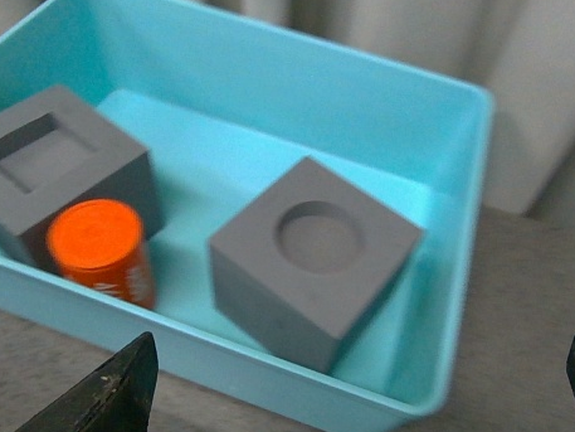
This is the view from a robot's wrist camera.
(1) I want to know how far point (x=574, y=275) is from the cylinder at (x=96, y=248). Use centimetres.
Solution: Straight line: 34.8 centimetres.
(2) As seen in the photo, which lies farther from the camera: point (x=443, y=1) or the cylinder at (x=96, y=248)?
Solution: Probably point (x=443, y=1).
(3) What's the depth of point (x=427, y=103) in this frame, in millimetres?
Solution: About 368 millimetres from the camera.
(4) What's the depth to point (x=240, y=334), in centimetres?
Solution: I'd say 32.3 centimetres.
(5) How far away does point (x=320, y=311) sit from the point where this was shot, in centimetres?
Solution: That's 25.1 centimetres.
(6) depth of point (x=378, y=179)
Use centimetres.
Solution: Around 42.3 centimetres.
